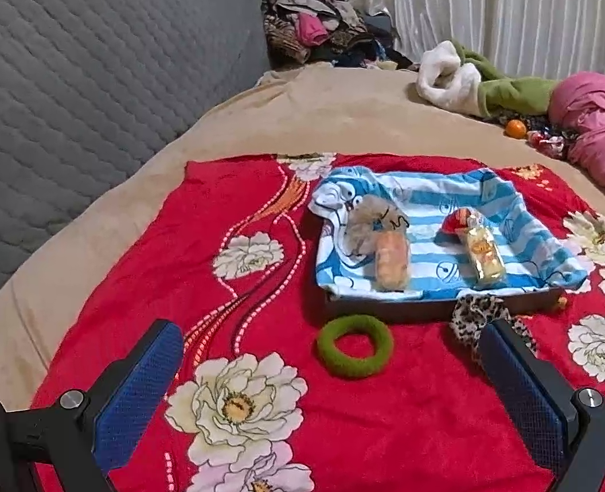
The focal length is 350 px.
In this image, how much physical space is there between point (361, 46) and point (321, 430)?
79.09 inches

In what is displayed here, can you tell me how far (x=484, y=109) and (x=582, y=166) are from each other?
379 millimetres

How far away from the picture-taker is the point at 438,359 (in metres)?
0.334

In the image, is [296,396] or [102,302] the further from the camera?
[102,302]

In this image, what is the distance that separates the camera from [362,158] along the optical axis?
0.673 metres

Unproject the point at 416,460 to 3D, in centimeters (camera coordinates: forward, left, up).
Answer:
(24.6, -8.9, -18.2)

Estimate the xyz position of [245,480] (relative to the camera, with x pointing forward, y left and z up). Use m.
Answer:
(0.237, 0.049, -0.189)

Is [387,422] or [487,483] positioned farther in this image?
[387,422]

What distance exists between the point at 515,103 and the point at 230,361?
103.3cm

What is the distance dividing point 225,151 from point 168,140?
0.800ft

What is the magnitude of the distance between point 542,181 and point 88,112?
3.148ft

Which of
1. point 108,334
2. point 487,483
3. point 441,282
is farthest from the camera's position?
point 441,282

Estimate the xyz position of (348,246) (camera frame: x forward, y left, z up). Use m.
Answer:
(0.473, -0.061, -0.001)

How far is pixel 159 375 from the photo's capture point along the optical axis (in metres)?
0.099

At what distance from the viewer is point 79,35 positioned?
0.543 m

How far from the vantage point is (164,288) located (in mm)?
413

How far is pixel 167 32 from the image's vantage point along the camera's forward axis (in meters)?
0.841

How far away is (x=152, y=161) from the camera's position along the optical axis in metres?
0.779

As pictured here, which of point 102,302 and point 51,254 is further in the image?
point 51,254

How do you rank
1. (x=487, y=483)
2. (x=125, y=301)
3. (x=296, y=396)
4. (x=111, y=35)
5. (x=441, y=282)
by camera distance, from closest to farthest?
(x=487, y=483), (x=296, y=396), (x=125, y=301), (x=441, y=282), (x=111, y=35)

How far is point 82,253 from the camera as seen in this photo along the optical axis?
19.30 inches

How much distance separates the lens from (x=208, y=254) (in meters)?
0.462

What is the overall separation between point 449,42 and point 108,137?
114.2 cm
